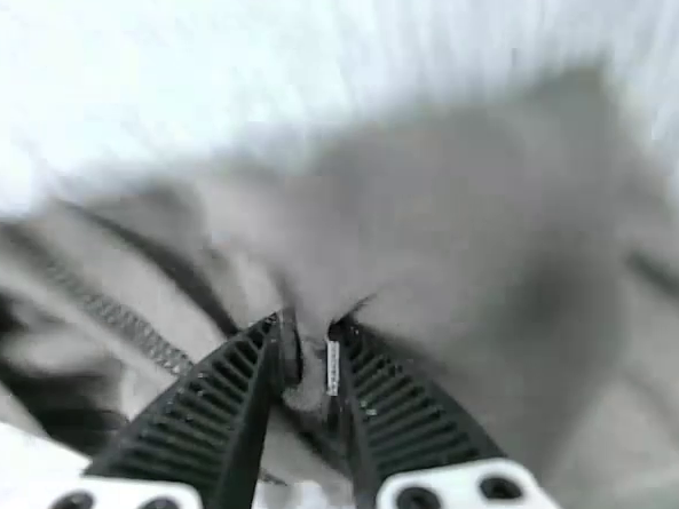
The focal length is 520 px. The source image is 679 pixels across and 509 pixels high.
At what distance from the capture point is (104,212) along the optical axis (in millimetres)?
153

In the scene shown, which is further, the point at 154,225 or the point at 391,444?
the point at 154,225

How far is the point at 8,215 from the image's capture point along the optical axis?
0.499ft

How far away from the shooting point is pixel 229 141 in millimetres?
149

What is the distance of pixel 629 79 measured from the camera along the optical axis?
0.150 metres

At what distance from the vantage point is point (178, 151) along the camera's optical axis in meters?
0.149

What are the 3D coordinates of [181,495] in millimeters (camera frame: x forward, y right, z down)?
(74, -22, 34)

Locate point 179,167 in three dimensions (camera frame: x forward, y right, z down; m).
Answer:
(0.150, -0.047, -0.025)

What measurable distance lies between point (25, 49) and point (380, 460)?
13.8 cm

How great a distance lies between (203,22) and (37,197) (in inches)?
2.78

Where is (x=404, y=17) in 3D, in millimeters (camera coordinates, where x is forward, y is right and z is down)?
(141, 18, -64)

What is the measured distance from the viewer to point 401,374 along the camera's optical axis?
0.108m

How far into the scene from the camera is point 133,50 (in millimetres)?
140

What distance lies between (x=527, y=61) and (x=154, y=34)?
0.338ft

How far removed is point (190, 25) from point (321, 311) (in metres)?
0.084

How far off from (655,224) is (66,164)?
17.0 cm

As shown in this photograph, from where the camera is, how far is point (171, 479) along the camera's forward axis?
0.083m

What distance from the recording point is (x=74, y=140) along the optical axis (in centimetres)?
14.7

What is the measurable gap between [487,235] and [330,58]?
65 mm

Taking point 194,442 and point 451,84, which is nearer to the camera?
point 194,442

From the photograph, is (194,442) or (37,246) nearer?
(194,442)
